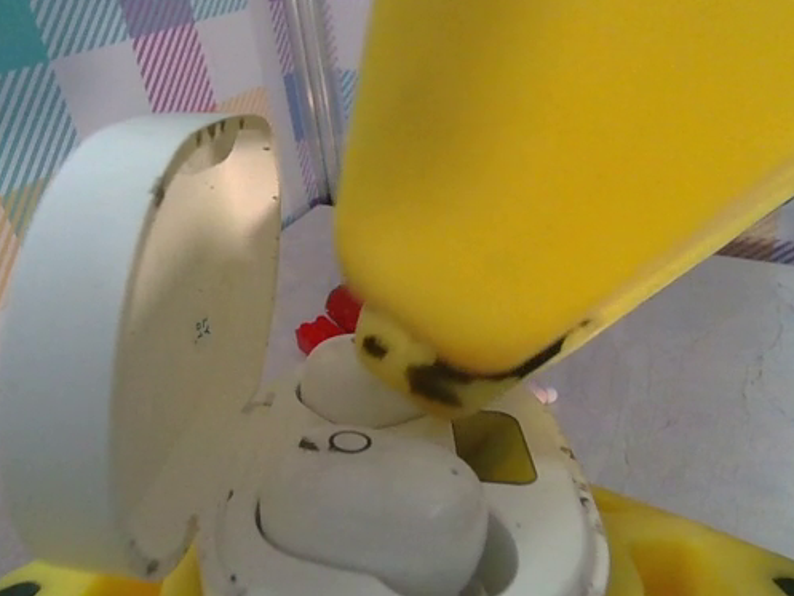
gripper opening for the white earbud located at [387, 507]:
2.2 cm.
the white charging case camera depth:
4.6 cm.
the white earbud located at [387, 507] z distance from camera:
5.9 cm.
